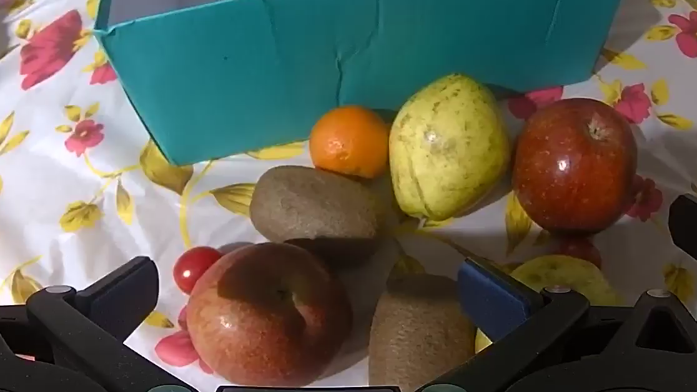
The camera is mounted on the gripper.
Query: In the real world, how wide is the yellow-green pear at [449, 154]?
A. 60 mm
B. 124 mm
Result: A
